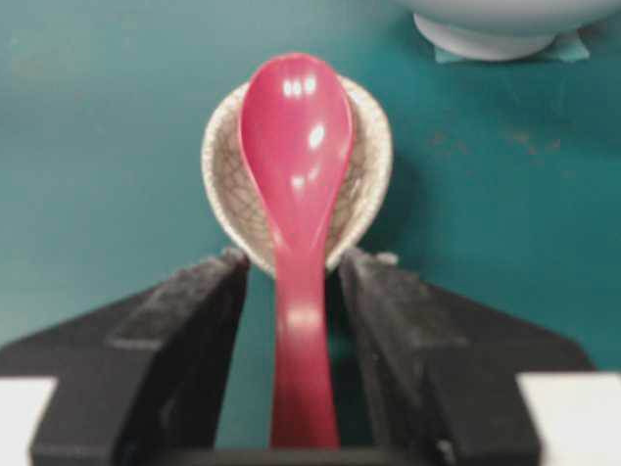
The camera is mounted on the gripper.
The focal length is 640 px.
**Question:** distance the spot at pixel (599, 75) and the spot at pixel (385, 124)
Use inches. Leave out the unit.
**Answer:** 4.6

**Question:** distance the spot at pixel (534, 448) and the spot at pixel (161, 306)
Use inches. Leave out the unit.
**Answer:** 2.4

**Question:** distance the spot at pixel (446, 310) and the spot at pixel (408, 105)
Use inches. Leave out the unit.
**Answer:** 6.8

